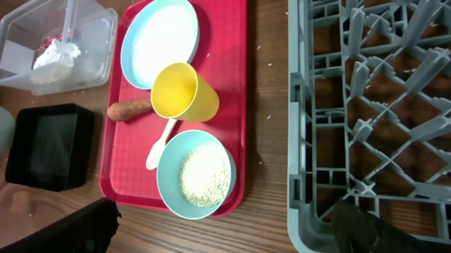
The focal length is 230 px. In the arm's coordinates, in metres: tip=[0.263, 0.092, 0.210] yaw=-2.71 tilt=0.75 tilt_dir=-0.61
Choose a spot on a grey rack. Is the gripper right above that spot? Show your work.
Grey rack: at (309, 229)
Where the gripper would land: (297, 185)
Offset right in the image ≈ 0.018 m
Offset up in the image ≈ -0.038 m
Image right, in the arm's axes = (cos(yaw), sin(yaw)) = (cos(-2.71), sin(-2.71)) = (-0.908, -0.418)
Image up, in the arm's axes = (-sin(yaw), cos(yaw)) = (0.418, -0.908)
Move = offset right × image right + offset up × image up = 0.018 × (-0.908, -0.418) + (-0.038) × (0.418, -0.908) = (-0.032, 0.027) m
Goal = tip + move = (0.263, 0.092) + (-0.032, 0.027) = (0.231, 0.119) m
Distance to move = √((-0.032)² + 0.027²) = 0.042 m
Lined up (within 0.02 m)? 0.042 ≥ 0.02, so no
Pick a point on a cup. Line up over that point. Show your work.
Cup: at (184, 95)
Where the gripper would land: (297, 185)
Offset right in the image ≈ -0.152 m
Offset up in the image ≈ 0.128 m
Image right, in the arm's axes = (cos(yaw), sin(yaw)) = (cos(-2.71), sin(-2.71)) = (-0.908, -0.418)
Image up, in the arm's axes = (-sin(yaw), cos(yaw)) = (0.418, -0.908)
Move = offset right × image right + offset up × image up = -0.152 × (-0.908, -0.418) + 0.128 × (0.418, -0.908) = (0.192, -0.053) m
Goal = tip + move = (0.263, 0.092) + (0.192, -0.053) = (0.455, 0.039) m
Distance to move = √(0.192² + (-0.053)²) = 0.199 m
Already lined up (within 0.02 m)? 0.199 ≥ 0.02, so no
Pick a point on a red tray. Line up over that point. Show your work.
Red tray: at (127, 182)
Where the gripper would land: (297, 185)
Offset right in the image ≈ -0.301 m
Offset up in the image ≈ -0.005 m
Image right, in the arm's axes = (cos(yaw), sin(yaw)) = (cos(-2.71), sin(-2.71)) = (-0.908, -0.418)
Image up, in the arm's axes = (-sin(yaw), cos(yaw)) = (0.418, -0.908)
Move = offset right × image right + offset up × image up = -0.301 × (-0.908, -0.418) + (-0.005) × (0.418, -0.908) = (0.271, 0.130) m
Goal = tip + move = (0.263, 0.092) + (0.271, 0.130) = (0.534, 0.222) m
Distance to move = √(0.271² + 0.130²) = 0.301 m
Already lined up (within 0.02 m)? 0.301 ≥ 0.02, so no
